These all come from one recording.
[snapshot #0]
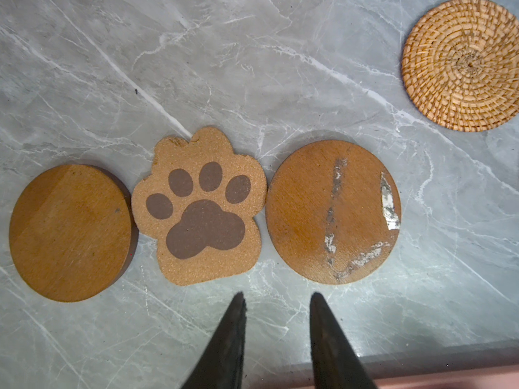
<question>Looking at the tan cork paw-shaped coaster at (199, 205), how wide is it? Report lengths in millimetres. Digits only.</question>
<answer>115</answer>
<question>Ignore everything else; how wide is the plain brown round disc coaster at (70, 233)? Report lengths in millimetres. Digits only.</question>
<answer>112</answer>
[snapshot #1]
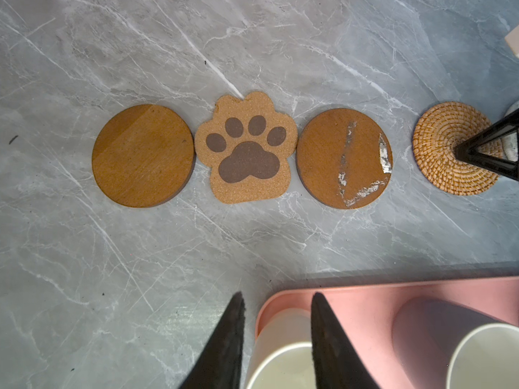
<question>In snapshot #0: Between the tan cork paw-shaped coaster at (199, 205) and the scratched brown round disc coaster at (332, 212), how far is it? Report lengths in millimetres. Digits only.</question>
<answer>111</answer>
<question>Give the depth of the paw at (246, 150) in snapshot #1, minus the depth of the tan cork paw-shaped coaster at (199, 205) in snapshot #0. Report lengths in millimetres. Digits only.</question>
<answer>68</answer>
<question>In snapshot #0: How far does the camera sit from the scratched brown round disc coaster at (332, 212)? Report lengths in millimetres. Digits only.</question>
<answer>195</answer>
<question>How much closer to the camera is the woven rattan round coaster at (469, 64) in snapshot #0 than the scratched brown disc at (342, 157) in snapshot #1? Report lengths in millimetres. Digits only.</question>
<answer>67</answer>
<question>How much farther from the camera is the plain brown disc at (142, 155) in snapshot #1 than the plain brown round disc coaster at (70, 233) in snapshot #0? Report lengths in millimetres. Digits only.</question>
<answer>59</answer>
